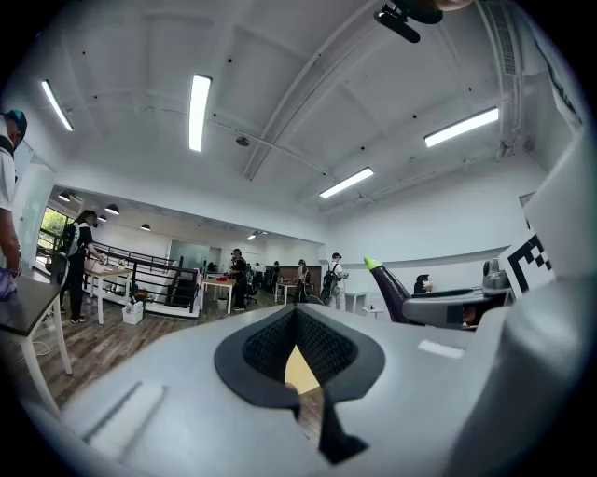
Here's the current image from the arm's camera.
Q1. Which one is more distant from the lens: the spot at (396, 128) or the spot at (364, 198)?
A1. The spot at (364, 198)

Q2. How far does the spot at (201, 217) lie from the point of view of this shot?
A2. About 2.64 meters

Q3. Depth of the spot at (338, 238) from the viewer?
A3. About 4.14 meters

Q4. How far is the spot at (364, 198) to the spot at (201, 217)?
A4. About 3.80 meters

